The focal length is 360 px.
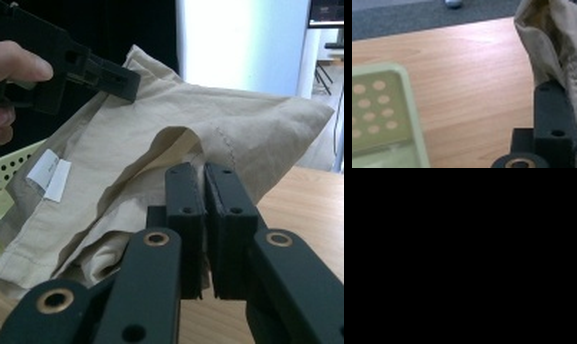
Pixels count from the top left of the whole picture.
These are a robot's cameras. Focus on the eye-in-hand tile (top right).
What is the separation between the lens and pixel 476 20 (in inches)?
64.59

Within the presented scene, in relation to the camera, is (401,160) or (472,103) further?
(472,103)

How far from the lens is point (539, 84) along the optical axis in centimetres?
11.0

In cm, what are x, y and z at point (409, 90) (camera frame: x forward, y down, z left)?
(28.6, 0.5, 3.9)

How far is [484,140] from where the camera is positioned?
34.8 centimetres

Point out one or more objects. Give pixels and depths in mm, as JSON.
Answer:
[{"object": "pale green perforated plastic basket", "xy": [372, 107], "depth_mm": 325}, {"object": "light wooden table", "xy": [462, 64], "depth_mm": 434}]

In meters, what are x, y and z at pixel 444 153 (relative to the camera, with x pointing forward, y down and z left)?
(0.342, 0.064, 0.016)

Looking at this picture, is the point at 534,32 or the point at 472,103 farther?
the point at 472,103

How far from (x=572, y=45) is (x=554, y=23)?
0.035 feet

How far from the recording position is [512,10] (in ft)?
5.54

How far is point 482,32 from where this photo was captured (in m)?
0.48

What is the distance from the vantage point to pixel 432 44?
1.530ft

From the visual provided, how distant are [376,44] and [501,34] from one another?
0.15m

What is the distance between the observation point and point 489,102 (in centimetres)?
38.6

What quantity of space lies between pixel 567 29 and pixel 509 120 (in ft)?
0.86

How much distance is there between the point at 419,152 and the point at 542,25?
15.2 cm

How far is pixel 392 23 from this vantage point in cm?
164.6
